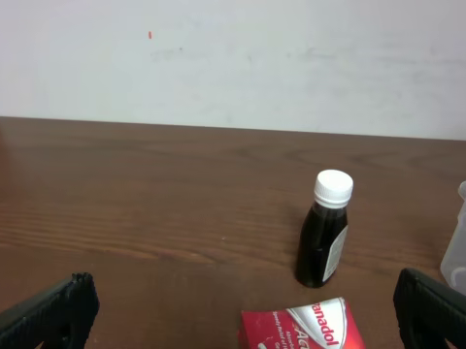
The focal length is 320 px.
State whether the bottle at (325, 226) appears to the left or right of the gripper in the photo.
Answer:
right
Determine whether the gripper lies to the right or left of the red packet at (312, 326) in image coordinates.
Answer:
left
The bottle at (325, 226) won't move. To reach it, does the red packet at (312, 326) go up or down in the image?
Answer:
up
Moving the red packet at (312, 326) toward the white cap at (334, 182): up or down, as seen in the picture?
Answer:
up
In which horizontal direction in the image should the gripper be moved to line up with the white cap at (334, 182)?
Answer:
right
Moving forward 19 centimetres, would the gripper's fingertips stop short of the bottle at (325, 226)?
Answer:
no
